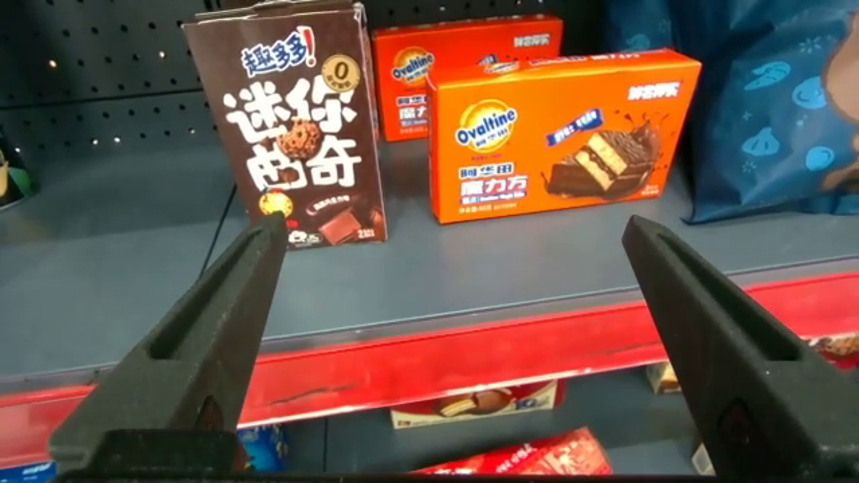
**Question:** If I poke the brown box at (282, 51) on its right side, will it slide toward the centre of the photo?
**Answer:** No

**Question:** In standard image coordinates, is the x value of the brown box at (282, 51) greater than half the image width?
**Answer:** No

